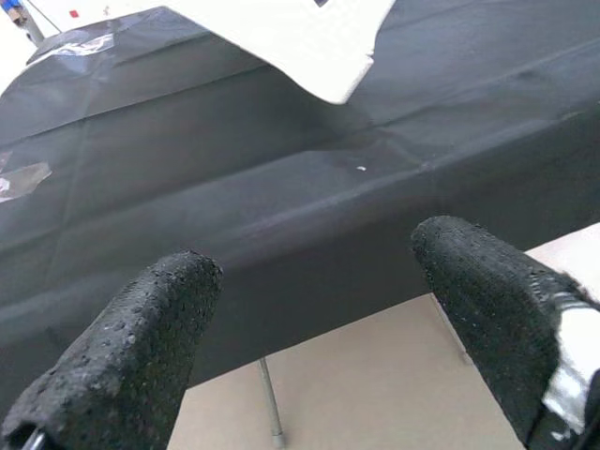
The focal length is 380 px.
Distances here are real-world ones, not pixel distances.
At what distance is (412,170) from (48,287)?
0.234m

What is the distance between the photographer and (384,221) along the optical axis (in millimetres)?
239

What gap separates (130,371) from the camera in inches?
2.36

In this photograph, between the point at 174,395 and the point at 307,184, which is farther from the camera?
the point at 307,184

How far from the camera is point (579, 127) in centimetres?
25.3

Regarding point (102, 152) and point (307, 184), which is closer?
point (307, 184)

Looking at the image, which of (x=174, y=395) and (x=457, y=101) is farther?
(x=457, y=101)

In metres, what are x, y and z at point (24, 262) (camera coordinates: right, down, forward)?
(-0.183, 0.025, 0.249)

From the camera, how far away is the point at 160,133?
34.7cm

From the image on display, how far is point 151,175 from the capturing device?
29.8 centimetres

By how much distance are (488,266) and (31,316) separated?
0.240m

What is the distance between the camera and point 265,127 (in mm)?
319

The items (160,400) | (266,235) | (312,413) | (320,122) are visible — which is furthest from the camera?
(312,413)

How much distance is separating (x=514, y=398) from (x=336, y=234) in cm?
17.1

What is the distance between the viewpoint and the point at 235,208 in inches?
9.81

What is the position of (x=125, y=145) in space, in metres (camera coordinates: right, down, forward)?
(-0.159, -0.070, 0.341)

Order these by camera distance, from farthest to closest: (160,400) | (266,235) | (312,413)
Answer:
1. (312,413)
2. (266,235)
3. (160,400)

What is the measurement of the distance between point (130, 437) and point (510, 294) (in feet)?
0.221

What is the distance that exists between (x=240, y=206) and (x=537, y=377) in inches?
8.15

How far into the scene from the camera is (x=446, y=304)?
0.088 meters

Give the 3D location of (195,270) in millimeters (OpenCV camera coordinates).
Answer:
(-25, 11, 88)

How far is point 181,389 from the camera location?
0.252 feet
